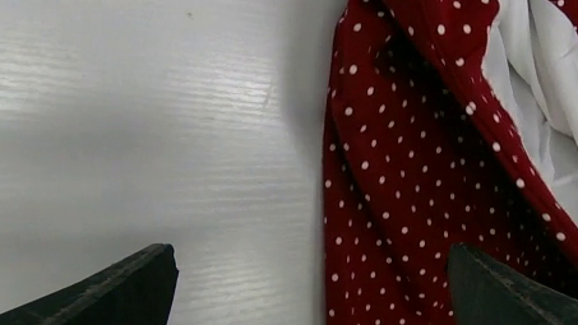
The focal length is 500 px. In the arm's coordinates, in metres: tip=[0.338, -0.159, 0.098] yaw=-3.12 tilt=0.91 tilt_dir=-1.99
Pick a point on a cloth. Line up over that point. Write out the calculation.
Cloth: at (526, 57)
Going straight down, the gripper lands at: (223, 217)
Gap right in the image ≈ 0.151 m
Gap up in the image ≈ 0.077 m
Image right, in the arm's axes = (cos(yaw), sin(yaw)) = (cos(-3.12), sin(-3.12)) = (-1.000, -0.022)
Image up, in the arm's axes = (-sin(yaw), cos(yaw)) = (0.022, -1.000)
Move = gap right · image right + gap up · image up = 0.151 · (-1.000, -0.022) + 0.077 · (0.022, -1.000) = (-0.149, -0.080) m
Target = tip + move = (0.338, -0.159) + (-0.149, -0.080) = (0.189, -0.239) m
Distance to move = √((-0.149)² + (-0.080)²) = 0.169 m
Lined up before the move (within 0.02 m)? 0.169 ≥ 0.02, so no
